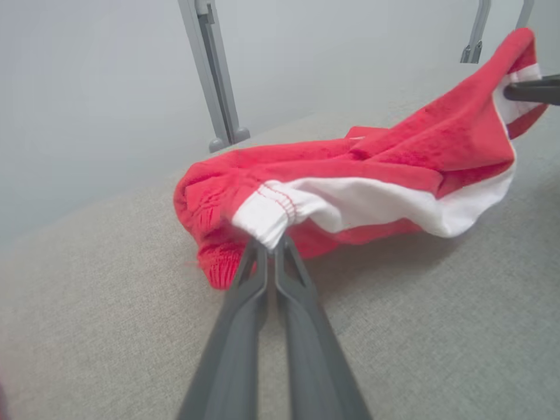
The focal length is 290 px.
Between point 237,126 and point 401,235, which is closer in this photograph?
point 401,235

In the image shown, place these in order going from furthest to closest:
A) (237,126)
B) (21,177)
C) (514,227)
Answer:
(237,126)
(21,177)
(514,227)

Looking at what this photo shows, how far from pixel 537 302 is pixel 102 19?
0.67 m

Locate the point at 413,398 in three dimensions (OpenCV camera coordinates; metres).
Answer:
(0.071, 0.100, 0.152)

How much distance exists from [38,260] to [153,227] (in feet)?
0.38

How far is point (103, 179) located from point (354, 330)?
61.1cm

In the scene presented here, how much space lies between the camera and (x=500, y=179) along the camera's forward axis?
0.576ft

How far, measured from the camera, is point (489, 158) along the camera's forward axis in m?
0.16

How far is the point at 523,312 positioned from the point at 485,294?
0.02 metres

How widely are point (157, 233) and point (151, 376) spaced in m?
0.13

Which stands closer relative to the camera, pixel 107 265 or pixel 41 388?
pixel 41 388

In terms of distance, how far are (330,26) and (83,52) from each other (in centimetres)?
56.7

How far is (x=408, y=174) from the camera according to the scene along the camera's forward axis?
0.465 feet

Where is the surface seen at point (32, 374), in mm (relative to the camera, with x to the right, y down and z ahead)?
(-159, 106, 177)

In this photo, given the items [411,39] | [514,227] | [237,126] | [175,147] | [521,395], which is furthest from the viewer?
[411,39]

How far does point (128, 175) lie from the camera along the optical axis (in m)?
0.63

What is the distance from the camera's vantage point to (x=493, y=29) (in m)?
1.00

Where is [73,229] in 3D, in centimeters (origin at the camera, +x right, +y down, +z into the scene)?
(-21.9, 2.1, 30.1)

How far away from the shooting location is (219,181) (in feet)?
0.54

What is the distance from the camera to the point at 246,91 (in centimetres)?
69.5

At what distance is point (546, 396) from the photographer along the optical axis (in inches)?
5.80

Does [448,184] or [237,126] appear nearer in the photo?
[448,184]

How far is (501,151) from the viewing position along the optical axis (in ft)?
0.53
